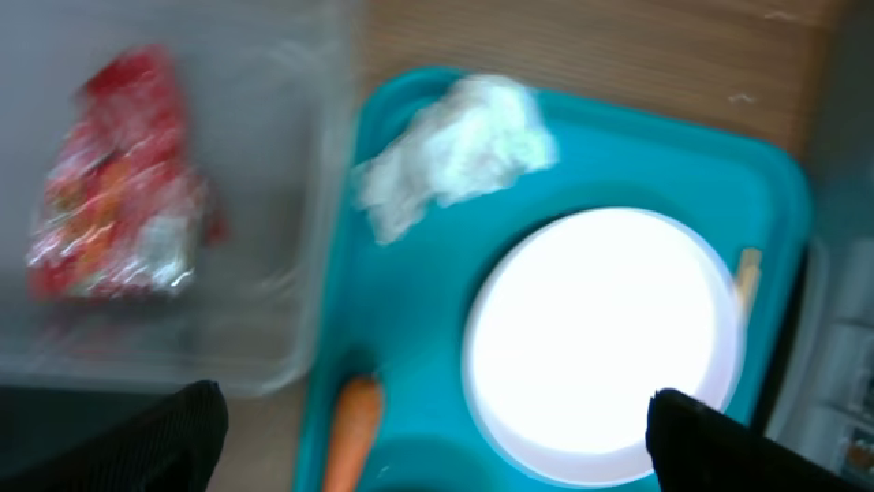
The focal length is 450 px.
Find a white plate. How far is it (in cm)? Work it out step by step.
Pixel: (605, 320)
Edges: (490, 441), (709, 247)
Size in the image = √((709 - 490)² + (441 - 247)²) = 293 px
Physical size ≈ 19.4 cm
Depth = focal length · physical size / size in the image = 450 · 19.4 / 293 = 29.8 cm
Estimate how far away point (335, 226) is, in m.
0.267
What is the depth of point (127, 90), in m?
0.218
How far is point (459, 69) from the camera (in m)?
0.274
